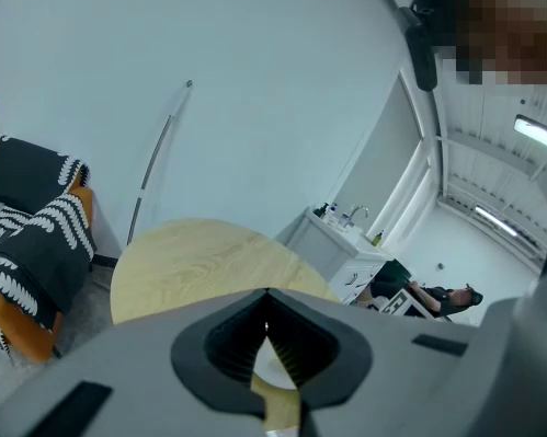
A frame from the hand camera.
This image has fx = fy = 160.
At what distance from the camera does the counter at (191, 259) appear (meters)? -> 0.36 meters.
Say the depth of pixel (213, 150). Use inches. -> 29 inches.
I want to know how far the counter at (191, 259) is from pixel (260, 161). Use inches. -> 26 inches.
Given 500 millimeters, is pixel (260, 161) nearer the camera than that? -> No.
